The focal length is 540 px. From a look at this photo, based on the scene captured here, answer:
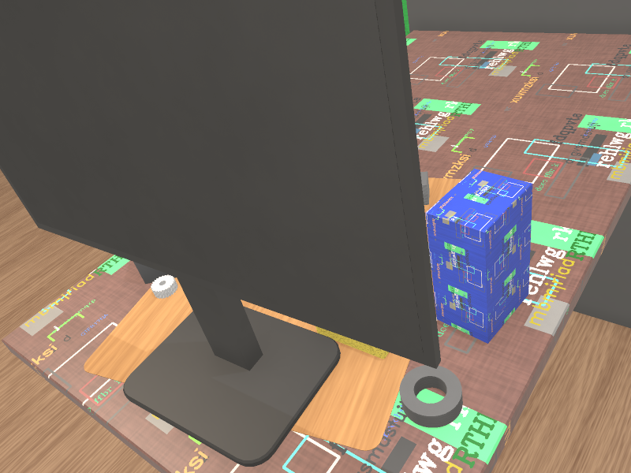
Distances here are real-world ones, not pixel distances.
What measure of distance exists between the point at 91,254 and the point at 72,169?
211.0 centimetres

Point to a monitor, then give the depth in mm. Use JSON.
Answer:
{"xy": [231, 187], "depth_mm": 392}

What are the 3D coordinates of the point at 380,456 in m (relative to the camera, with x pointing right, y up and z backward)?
(0.061, -0.207, -0.508)

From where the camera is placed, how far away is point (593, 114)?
90.4 centimetres

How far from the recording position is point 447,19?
4.395 feet

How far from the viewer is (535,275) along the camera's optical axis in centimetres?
64.7

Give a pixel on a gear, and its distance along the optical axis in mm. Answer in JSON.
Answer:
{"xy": [164, 286], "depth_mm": 757}

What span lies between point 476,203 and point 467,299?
0.341ft

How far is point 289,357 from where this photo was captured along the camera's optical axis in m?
0.61

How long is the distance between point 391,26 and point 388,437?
401mm

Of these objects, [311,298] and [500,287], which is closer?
[311,298]

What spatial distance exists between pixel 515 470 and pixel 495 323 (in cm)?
91.8

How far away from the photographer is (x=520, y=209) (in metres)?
0.53

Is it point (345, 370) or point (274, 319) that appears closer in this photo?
point (345, 370)

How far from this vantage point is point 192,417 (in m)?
0.58

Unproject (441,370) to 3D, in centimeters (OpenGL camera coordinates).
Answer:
(12.7, -13.5, -54.7)

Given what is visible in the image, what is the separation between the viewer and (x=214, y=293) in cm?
53.9

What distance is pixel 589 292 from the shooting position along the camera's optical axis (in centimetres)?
157.2

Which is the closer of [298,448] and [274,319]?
[298,448]
